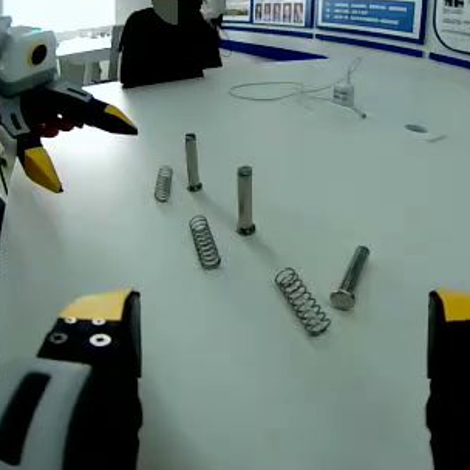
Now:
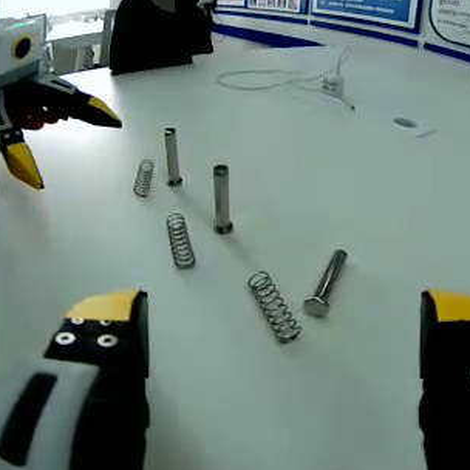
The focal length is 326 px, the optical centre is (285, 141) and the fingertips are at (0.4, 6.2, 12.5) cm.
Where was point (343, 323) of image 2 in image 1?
[367, 317]
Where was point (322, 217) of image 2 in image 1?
[341, 217]
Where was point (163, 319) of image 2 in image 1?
[185, 317]
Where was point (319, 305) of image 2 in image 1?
[345, 298]
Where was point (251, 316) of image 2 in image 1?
[278, 311]
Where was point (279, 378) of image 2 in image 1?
[308, 370]
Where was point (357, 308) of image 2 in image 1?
[377, 303]
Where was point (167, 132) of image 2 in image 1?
[188, 137]
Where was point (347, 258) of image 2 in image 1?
[369, 254]
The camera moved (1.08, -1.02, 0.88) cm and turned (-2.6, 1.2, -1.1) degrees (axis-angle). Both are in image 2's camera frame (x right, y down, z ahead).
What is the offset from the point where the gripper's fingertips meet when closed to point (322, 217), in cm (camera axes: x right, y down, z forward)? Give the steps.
Match in image 1: (341, 217)
Lens distortion: too large to triangulate
Depth ~ 28.5 cm
Right of the camera = (x - centre x) * depth / focal length = (322 - 285) * 28.5 / 326 = 3.2 cm
Down from the camera = (y - centre y) * depth / focal length = (217 - 141) * 28.5 / 326 = 6.6 cm
From the fingertips = (right, down, depth) - fingertips = (3.2, 6.6, 28.5) - (0.4, 6.2, 12.5) = (2.8, 0.4, 16.0) cm
Would closing now pinch that exact spot? no
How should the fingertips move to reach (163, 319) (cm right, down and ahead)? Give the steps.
Match in image 1: (185, 317)
Lens distortion: too large to triangulate
Depth ~ 17.2 cm
Right of the camera ~ -7.7 cm
Down from the camera ~ 11.1 cm
From the fingertips = (right, down, depth) - fingertips = (-7.7, 11.1, 17.2) - (0.4, 6.2, 12.5) = (-8.1, 4.9, 4.7) cm
Would closing now pinch that exact spot? no
